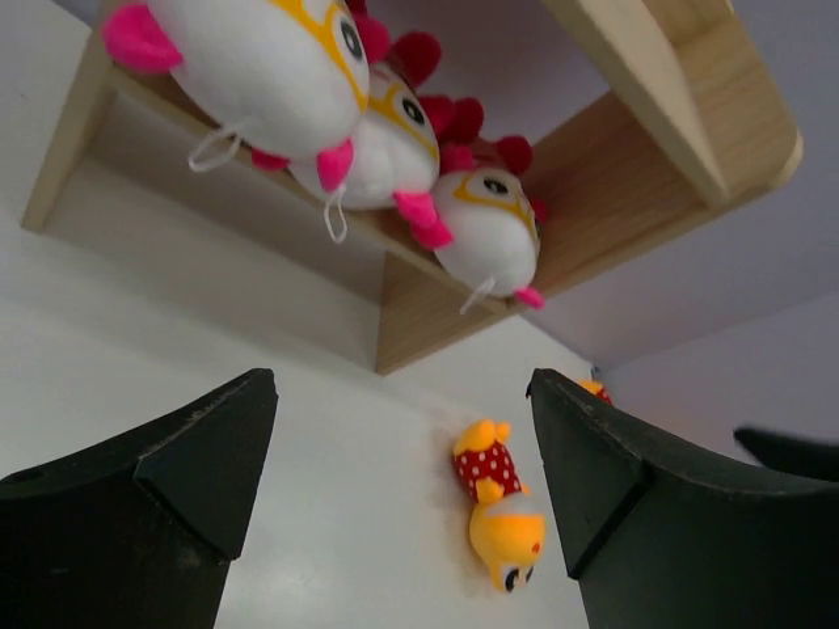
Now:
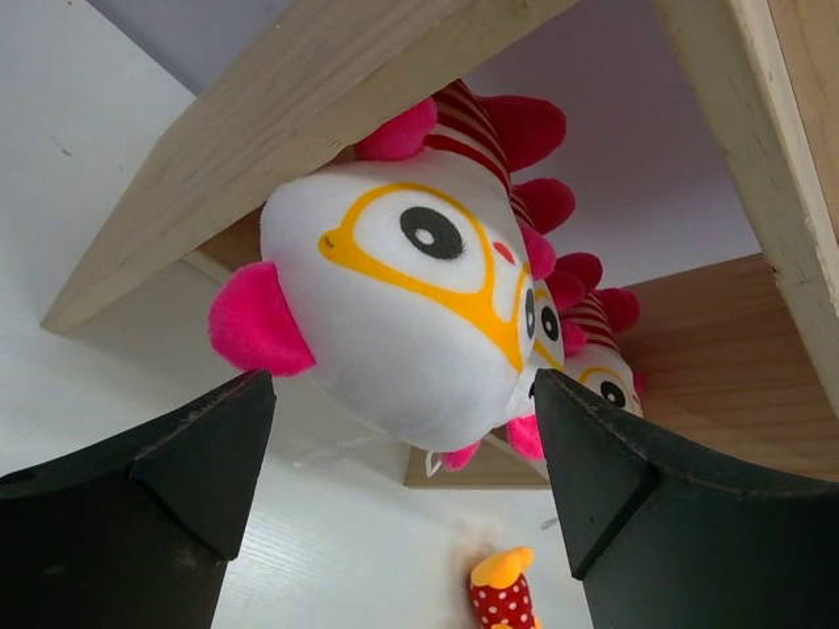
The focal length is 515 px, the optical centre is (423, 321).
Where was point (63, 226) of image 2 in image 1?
[30, 152]
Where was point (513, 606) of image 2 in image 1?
[494, 465]
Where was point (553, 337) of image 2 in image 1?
[419, 121]
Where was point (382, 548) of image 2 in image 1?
[361, 423]
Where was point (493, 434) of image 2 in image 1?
[409, 249]
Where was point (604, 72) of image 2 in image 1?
out of view
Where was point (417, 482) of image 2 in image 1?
[386, 367]
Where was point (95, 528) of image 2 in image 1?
on the gripper
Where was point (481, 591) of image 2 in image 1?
[463, 457]
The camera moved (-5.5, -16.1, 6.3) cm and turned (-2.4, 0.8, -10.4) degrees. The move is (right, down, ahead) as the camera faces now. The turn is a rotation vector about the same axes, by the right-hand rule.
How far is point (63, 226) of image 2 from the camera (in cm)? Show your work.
Match in image 1: (30, 152)
Lens distortion: small
With the camera's turn undone = (30, 152) rotated by (2.4, -0.8, 10.4) degrees = (52, 55)
Disparity in y = 55 - 226 = -171 px
Pixels from centre = 55 - 321 = -266 px
Depth = (focal length × move down - pixels from centre × move ahead) / disparity = (515 × (-16.1) - (-266) × 6.3) / (-171) = (-8291.5 - (-1675.8)) / (-171) = -6615.7 / (-171) = 38.7 cm
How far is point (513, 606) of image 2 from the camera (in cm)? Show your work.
Match in image 1: (494, 465)
Lens distortion: small
With the camera's turn undone = (494, 465) rotated by (2.4, -0.8, 10.4) degrees = (461, 452)
Disparity in y = 452 - 606 = -154 px
Pixels from centre = 452 - 321 = 131 px
Depth = (focal length × move down - pixels from centre × move ahead) / disparity = (515 × (-16.1) - 131 × 6.3) / (-154) = (-8291.5 - 825.3) / (-154) = -9116.8 / (-154) = 59.2 cm
